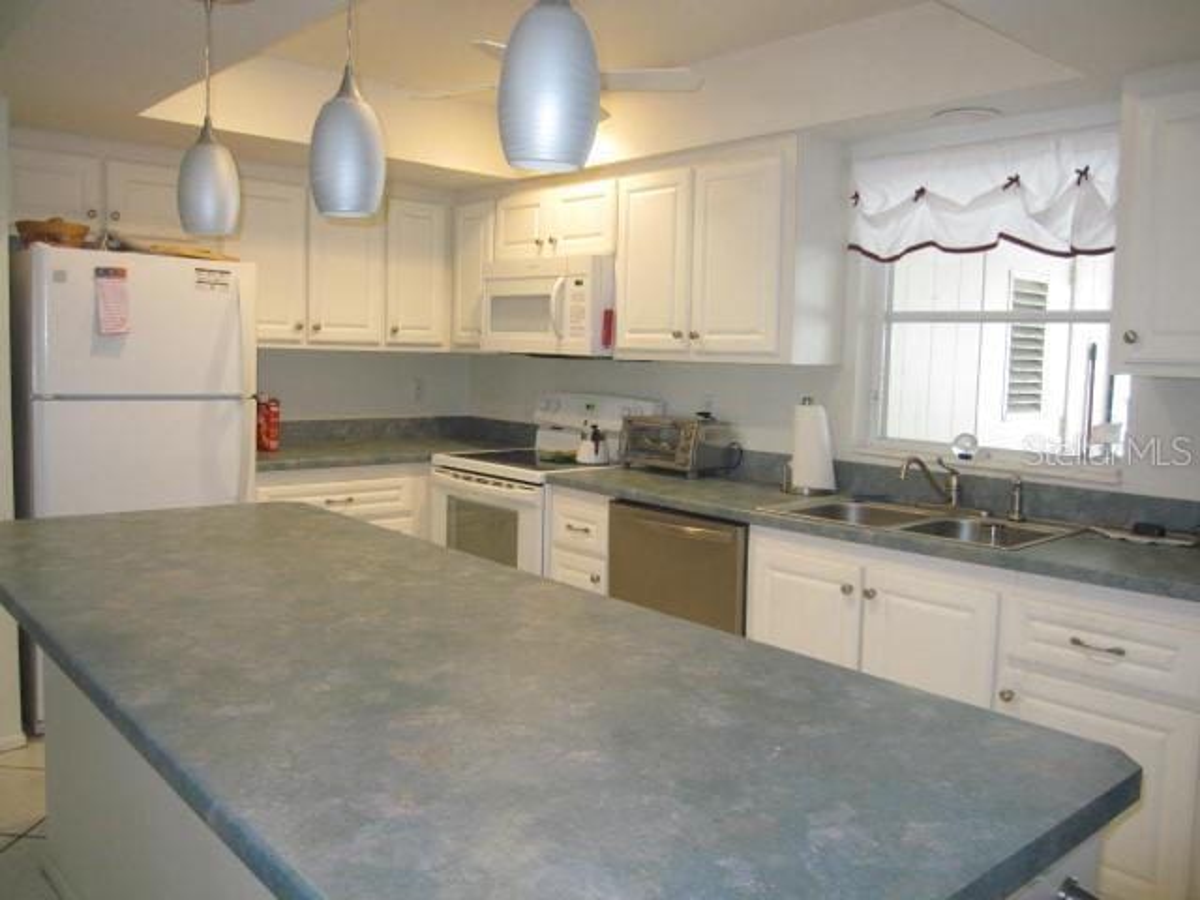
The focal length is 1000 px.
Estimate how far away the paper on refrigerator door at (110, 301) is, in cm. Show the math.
Edge pixels: (110, 267), (113, 336)
Real span ≈ 23.2 cm
Span in pixels = √((113 - 110)² + (336 - 267)²) = 69 px
Depth = focal length · real span / span in pixels = 1000 · 23.2 / 69 = 336.2 cm
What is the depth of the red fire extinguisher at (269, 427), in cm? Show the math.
Edge pixels: (269, 396), (269, 452)
Real span ≈ 24.8 cm
Span in pixels = 452 - 396 = 56 px
Depth = focal length · real span / span in pixels = 1000 · 24.8 / 56 = 442.9 cm
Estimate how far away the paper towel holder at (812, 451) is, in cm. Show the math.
Edge pixels: (805, 396), (813, 494)
Real span ≈ 34.7 cm
Span in pixels = √((813 - 805)² + (494 - 396)²) = 98 px
Depth = focal length · real span / span in pixels = 1000 · 34.7 / 98 = 354.1 cm
